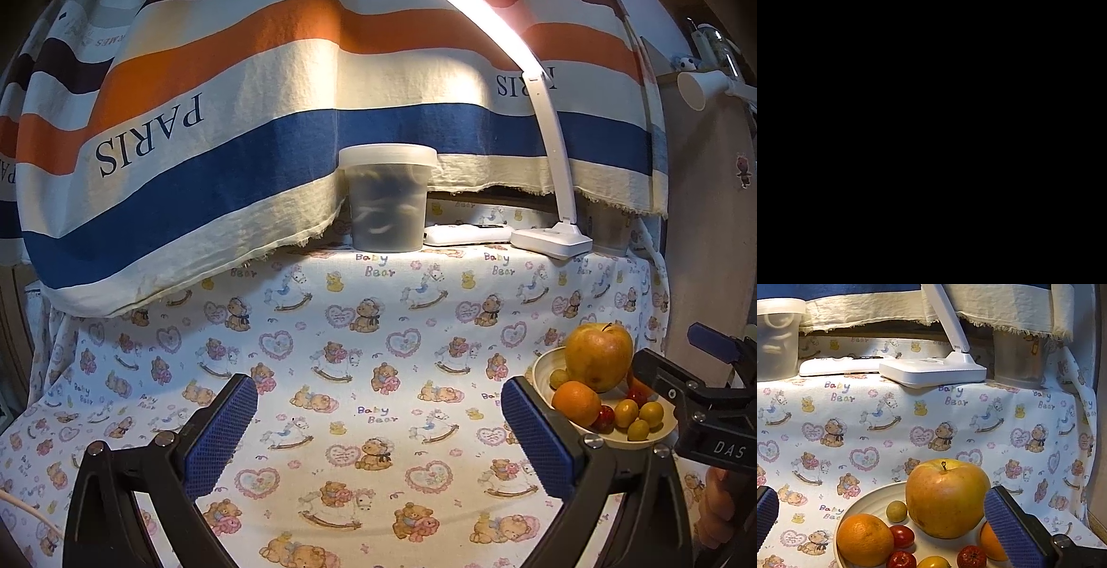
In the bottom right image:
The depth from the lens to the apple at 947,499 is 21 centimeters.
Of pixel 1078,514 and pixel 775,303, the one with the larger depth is pixel 1078,514.
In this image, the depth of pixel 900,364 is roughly 28 centimeters.
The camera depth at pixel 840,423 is 28 centimeters.
